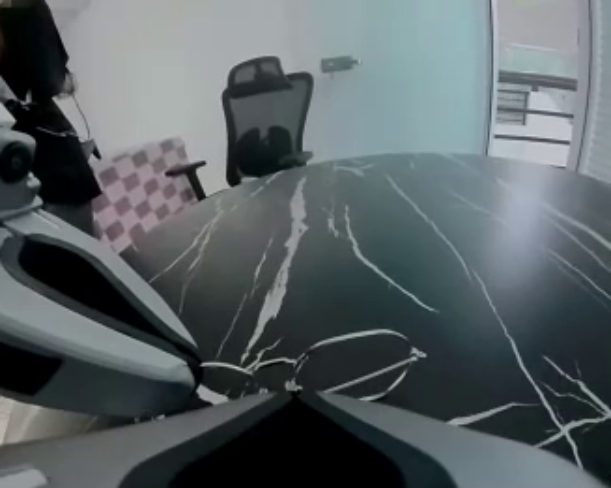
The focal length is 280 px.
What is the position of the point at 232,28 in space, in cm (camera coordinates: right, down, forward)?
(-44.3, -133.1, 147.6)

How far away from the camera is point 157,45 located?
162.9 cm

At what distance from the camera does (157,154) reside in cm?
123.0

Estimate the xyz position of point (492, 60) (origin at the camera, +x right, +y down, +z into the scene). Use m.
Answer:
(1.018, -1.008, 1.227)

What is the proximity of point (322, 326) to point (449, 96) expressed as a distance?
168.4cm

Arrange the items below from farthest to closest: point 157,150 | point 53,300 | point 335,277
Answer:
point 157,150 > point 335,277 > point 53,300

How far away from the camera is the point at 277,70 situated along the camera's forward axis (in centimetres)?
128.8

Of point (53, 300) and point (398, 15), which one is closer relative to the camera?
point (53, 300)

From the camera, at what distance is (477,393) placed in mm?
122

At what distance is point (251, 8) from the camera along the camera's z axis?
1.393m

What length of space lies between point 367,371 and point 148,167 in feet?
4.458

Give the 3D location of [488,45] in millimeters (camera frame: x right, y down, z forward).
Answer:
(991, -1082, 1198)

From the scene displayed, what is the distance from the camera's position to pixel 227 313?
0.203m

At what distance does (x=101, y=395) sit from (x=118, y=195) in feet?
4.109

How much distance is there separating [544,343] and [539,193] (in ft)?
0.974

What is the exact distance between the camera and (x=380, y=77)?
141.9cm

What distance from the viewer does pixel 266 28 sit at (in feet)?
4.704

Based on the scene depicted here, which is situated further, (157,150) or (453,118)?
(453,118)

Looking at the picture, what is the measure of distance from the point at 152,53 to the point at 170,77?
257 mm

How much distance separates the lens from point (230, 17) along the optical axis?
1447mm

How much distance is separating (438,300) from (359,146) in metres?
1.584

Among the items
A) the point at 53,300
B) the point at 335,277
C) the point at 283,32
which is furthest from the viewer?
the point at 283,32

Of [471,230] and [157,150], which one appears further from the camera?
[157,150]
